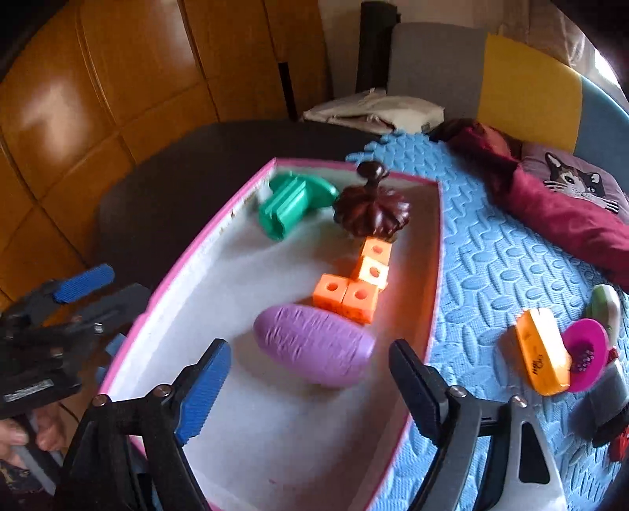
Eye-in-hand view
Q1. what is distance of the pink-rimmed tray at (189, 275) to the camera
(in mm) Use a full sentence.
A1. From the viewpoint of this photo, the pink-rimmed tray at (189, 275) is 193 mm away.

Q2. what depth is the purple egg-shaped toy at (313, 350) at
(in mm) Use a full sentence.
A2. Relative to the camera, the purple egg-shaped toy at (313, 350) sits at a depth of 124 mm.

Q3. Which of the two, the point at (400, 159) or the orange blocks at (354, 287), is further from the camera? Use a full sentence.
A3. When the point at (400, 159) and the orange blocks at (354, 287) are compared by camera distance, the farther is the point at (400, 159).

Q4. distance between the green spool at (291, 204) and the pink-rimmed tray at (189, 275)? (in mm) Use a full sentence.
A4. The vector from the green spool at (291, 204) to the pink-rimmed tray at (189, 275) has a length of 109 mm.

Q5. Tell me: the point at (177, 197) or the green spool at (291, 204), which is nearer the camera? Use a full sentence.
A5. Weighing the point at (177, 197) against the green spool at (291, 204) for camera distance, the nearer is the green spool at (291, 204).

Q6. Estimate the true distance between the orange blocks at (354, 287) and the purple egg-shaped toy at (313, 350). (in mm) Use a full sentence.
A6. A straight line from the orange blocks at (354, 287) to the purple egg-shaped toy at (313, 350) would be 50 mm long.

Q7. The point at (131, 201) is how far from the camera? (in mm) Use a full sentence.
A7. Along the camera's viewing axis, the point at (131, 201) is 410 mm out.

